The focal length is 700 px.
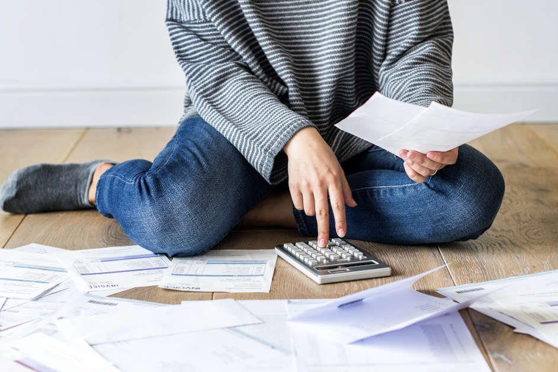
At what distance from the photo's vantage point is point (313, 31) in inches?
48.4

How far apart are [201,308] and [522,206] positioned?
79 centimetres

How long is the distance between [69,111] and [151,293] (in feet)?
4.05

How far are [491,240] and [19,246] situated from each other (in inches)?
33.6

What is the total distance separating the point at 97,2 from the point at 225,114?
1010 millimetres

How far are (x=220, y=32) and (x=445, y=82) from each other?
0.40 meters

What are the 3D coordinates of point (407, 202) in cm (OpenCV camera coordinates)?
(22, 3, 118)

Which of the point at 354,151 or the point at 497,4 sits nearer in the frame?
the point at 354,151

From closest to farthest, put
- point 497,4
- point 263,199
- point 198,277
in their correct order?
1. point 198,277
2. point 263,199
3. point 497,4

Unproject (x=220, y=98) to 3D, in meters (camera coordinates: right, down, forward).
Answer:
(-0.10, -0.15, 1.24)

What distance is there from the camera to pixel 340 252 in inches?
44.9

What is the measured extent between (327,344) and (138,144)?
1207 millimetres

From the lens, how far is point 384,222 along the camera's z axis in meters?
1.21

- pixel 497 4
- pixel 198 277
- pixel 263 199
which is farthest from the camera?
pixel 497 4

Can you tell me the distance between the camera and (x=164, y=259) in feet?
3.87

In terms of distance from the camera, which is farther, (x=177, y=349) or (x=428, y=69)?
(x=428, y=69)

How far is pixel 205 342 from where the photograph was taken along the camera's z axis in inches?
34.7

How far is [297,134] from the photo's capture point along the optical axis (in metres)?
1.10

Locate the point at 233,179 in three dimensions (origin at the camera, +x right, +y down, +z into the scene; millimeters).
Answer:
(-79, -11, 1215)

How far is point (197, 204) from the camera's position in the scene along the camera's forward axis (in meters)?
1.15

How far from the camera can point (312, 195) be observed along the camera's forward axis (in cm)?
107

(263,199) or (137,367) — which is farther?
(263,199)

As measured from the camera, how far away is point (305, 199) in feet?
3.48
